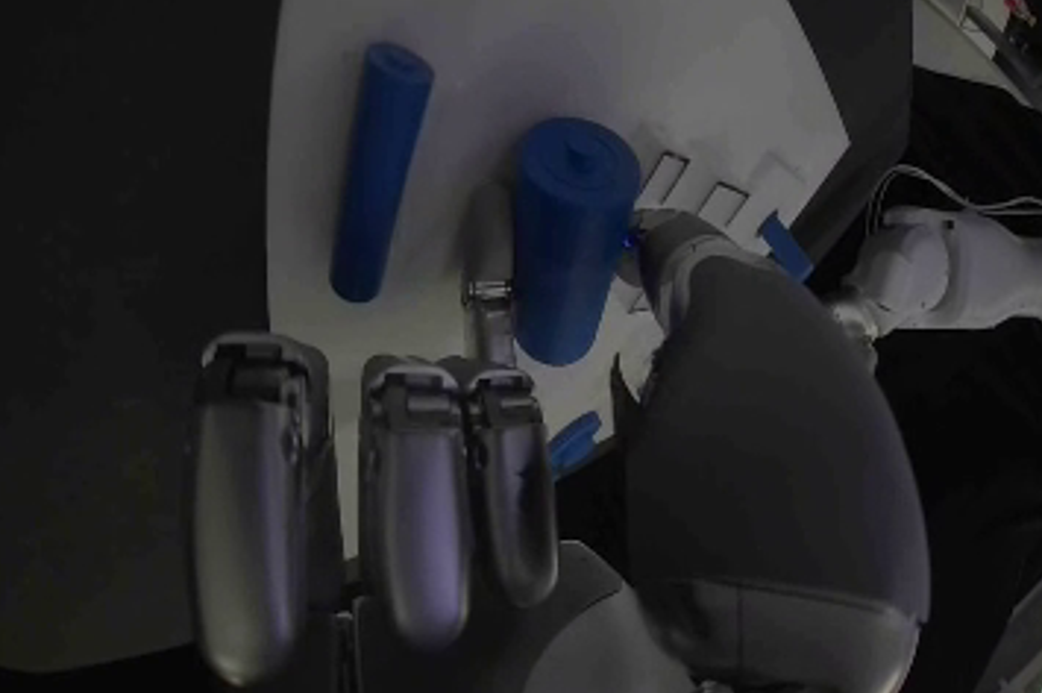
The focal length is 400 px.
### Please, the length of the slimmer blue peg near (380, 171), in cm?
4.8 cm

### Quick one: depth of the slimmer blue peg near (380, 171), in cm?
7.1 cm

